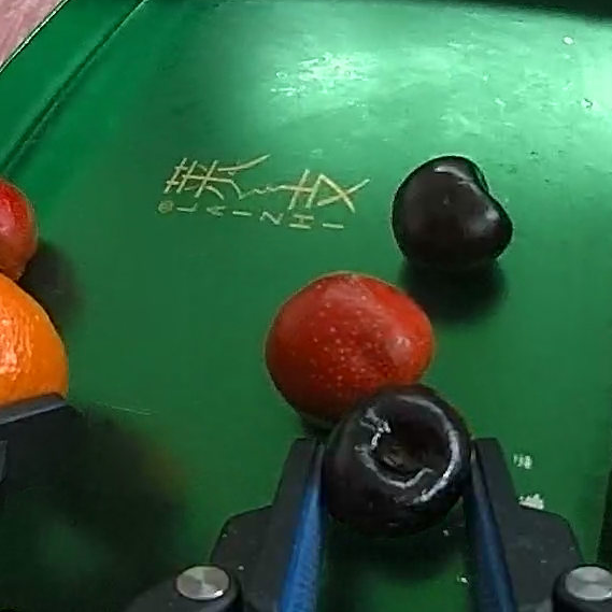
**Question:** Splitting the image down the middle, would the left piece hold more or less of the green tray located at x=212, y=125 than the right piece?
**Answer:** More

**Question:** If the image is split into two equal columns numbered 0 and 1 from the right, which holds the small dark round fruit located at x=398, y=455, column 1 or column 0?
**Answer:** Column 0

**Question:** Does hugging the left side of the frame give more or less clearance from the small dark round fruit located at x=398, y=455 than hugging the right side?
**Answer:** More

